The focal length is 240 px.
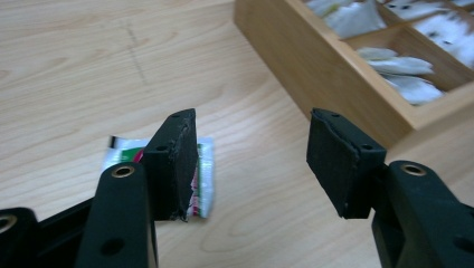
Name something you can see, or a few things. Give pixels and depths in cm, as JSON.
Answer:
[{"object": "sachet", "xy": [202, 168], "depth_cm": 18.5}]

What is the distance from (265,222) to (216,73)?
0.153m

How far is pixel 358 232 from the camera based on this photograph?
0.580 feet

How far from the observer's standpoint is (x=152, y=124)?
209mm

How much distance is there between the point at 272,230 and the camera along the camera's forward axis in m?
0.172

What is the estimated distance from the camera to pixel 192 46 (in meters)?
0.268

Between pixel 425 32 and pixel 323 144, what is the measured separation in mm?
183

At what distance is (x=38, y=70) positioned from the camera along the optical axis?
0.757 ft

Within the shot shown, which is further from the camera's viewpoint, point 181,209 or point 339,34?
point 339,34

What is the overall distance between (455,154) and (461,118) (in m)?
0.040

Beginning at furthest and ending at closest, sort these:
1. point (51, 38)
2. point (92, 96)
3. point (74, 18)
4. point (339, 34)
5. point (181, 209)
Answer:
point (74, 18), point (51, 38), point (92, 96), point (339, 34), point (181, 209)

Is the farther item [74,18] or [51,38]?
[74,18]

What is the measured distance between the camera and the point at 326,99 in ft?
0.640

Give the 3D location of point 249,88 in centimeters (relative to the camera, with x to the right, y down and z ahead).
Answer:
(1.1, -4.5, 24.1)

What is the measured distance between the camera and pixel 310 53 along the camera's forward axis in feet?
0.637

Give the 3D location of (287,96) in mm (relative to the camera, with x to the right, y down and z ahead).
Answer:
(49, -37, 240)

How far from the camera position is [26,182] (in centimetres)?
17.4
